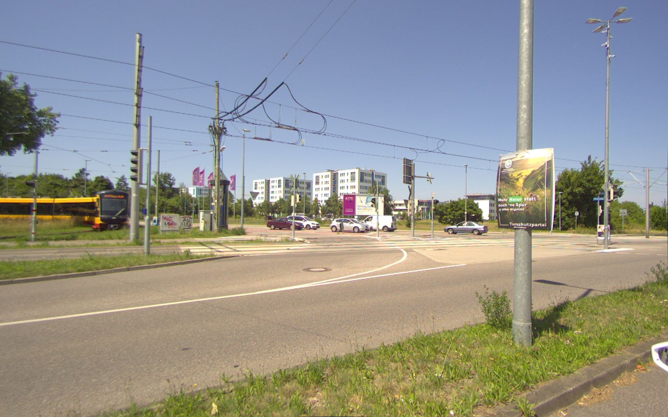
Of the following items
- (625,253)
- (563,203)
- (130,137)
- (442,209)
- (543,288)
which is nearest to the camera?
(543,288)

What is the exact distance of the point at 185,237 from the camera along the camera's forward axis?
20048 mm

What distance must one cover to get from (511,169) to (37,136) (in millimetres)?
43146

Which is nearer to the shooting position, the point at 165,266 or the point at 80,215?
the point at 165,266

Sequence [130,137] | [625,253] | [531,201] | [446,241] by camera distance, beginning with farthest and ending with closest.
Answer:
[446,241] → [130,137] → [625,253] → [531,201]

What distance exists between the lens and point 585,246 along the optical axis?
17.7 m

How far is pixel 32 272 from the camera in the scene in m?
8.23

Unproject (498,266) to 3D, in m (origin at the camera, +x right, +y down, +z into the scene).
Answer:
(4.69, 1.55, 9.94)

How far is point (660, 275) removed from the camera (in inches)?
279

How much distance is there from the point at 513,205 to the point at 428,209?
213 ft

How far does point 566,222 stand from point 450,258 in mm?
46998

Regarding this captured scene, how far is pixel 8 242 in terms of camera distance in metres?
14.9

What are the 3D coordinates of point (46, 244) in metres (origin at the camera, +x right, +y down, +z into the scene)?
(-12.88, 1.42, 15.22)

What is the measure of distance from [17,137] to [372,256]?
112 feet

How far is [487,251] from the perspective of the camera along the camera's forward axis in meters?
14.9

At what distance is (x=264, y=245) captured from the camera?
1691 cm

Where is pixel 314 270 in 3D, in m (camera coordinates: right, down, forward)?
(-0.59, 1.53, 9.13)

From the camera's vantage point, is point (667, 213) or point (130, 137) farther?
point (667, 213)

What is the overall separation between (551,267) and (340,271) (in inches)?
248

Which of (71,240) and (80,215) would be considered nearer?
(71,240)

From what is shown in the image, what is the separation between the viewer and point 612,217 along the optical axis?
5745 cm

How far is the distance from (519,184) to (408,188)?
1064 inches

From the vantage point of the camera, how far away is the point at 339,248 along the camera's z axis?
1609 centimetres
